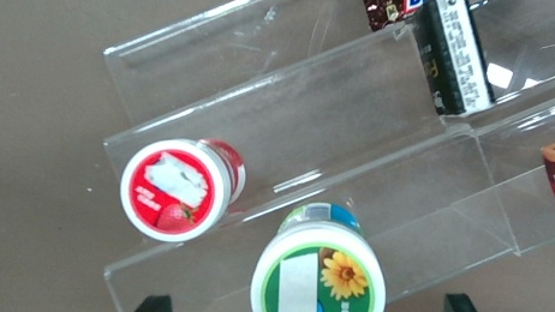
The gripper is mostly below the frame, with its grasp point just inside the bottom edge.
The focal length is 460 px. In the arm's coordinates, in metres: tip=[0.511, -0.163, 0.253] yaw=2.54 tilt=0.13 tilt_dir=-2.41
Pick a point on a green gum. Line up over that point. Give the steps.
Green gum: pixel (316, 291)
Spot straight below the gripper: (313, 275)
Offset right in the picture: about 0.001 m
Offset up in the picture: about -0.007 m
Picture right, in the arm's axes = (cos(yaw), sin(yaw)) = (cos(2.54), sin(2.54)) = (-0.824, 0.566)
Picture up, in the arm's axes = (-sin(yaw), cos(yaw)) = (-0.566, -0.824)
Move = offset right * picture right + offset up * picture up = 0.001 * (-0.824, 0.566) + (-0.007) * (-0.566, -0.824) = (0.003, 0.006) m
New position = tip + move = (0.511, -0.163) + (0.003, 0.006) = (0.514, -0.157) m
Length of the move = sqrt(0.003^2 + 0.006^2) = 0.007 m
Lined up already (within 0.02 m)? 0.007 < 0.02, so yes
